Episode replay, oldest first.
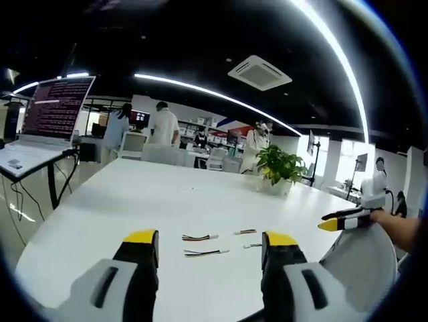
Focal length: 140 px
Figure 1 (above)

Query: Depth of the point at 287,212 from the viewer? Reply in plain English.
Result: From the look of it, the point at 287,212 is 57.7 cm from the camera.
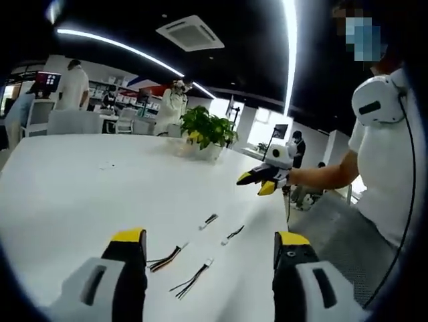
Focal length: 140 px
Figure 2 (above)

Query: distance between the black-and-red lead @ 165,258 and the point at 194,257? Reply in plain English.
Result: The actual distance between the black-and-red lead @ 165,258 and the point at 194,257 is close to 4.9 cm.
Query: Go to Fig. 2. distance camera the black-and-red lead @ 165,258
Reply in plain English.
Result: The depth of the black-and-red lead @ 165,258 is 17.8 cm.
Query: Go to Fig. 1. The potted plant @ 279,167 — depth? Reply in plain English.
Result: The potted plant @ 279,167 is at a depth of 83.1 cm.
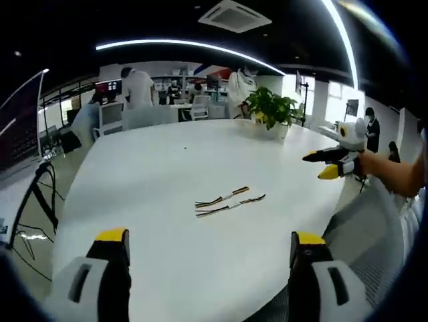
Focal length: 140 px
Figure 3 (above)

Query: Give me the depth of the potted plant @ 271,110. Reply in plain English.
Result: Relative to the camera, the potted plant @ 271,110 sits at a depth of 73.6 cm.
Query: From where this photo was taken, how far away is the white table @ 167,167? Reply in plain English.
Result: The estimated depth of the white table @ 167,167 from the camera is 46.3 cm.
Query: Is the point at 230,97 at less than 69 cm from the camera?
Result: No
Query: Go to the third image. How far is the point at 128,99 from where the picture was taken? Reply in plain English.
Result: From the look of it, the point at 128,99 is 190.1 cm from the camera.
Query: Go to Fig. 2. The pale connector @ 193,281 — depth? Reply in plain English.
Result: The range from the camera to the pale connector @ 193,281 is 15.4 cm.
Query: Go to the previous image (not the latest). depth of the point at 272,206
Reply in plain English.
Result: The point at 272,206 has a depth from the camera of 50.5 cm.
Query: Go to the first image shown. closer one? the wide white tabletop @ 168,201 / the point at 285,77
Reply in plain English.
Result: When the wide white tabletop @ 168,201 and the point at 285,77 are compared by distance to the camera, the closer is the wide white tabletop @ 168,201.
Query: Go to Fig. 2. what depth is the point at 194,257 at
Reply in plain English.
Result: The camera sees the point at 194,257 at a depth of 20.0 cm.
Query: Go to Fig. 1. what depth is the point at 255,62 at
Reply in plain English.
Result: The z-distance from the camera to the point at 255,62 is 189.4 cm.
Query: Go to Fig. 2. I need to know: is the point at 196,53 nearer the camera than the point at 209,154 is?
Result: No
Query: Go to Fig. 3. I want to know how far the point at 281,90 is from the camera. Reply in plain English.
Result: The estimated depth of the point at 281,90 from the camera is 479.0 cm.
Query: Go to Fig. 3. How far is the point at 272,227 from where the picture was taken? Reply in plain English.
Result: The image puts the point at 272,227 at a depth of 26.2 cm.
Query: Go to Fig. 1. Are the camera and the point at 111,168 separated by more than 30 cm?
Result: Yes
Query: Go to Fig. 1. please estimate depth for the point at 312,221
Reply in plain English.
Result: Along the camera's viewing axis, the point at 312,221 is 49.7 cm out.
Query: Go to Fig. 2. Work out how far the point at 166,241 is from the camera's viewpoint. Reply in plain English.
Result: The depth of the point at 166,241 is 21.5 cm.
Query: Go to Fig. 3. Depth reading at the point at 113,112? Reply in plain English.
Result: The distance from the camera to the point at 113,112 comes out to 160.9 cm.
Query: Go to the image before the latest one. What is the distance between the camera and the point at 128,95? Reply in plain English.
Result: The range from the camera to the point at 128,95 is 448.4 cm.
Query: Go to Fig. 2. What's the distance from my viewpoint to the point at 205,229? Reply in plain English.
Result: The point at 205,229 lies at roughly 28.3 cm from the camera.
